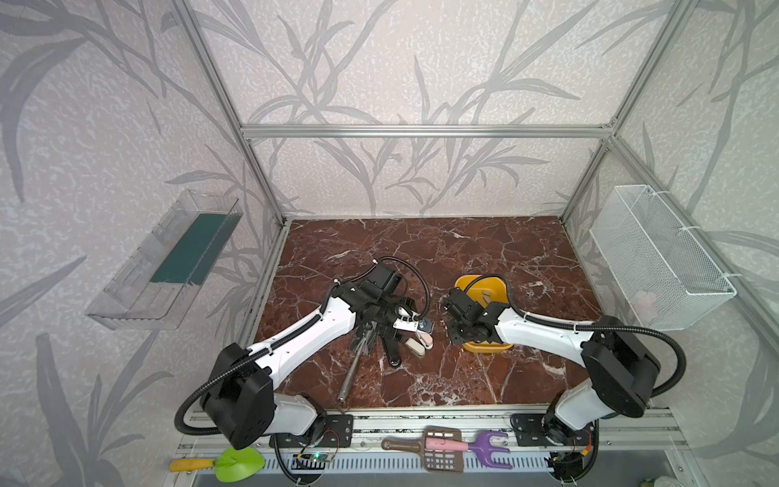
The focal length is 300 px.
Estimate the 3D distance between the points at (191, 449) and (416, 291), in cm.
71.4
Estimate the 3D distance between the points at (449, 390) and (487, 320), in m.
0.32
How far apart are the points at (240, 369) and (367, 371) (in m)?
0.49
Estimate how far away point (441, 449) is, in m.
0.71
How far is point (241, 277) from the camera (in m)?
1.01
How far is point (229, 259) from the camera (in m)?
0.95
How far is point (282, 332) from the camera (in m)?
0.48
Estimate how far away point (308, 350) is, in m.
0.49
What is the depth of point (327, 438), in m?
0.74
